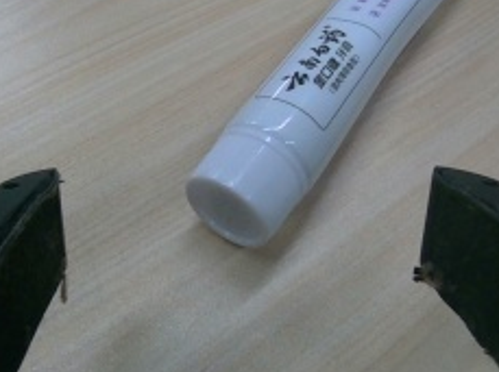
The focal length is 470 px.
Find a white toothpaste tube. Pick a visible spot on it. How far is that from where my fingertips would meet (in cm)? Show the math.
Where the fingertips would meet: at (247, 190), depth ≈ 11.4 cm
White toothpaste tube: at (256, 175), depth ≈ 12.0 cm
Forward = object depth − fingertip depth = 12.0 − 11.4 = 0.6 cm
Right of the fingertips ≈ 0.3 cm
Down from the fingertips ≈ -0.3 cm
Distance = √(forward² + right² + down²) = √(0.6² + 0.3² + (-0.3)²) = 0.7 cm
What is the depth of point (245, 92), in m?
0.173
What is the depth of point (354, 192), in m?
0.147
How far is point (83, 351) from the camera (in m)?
0.121
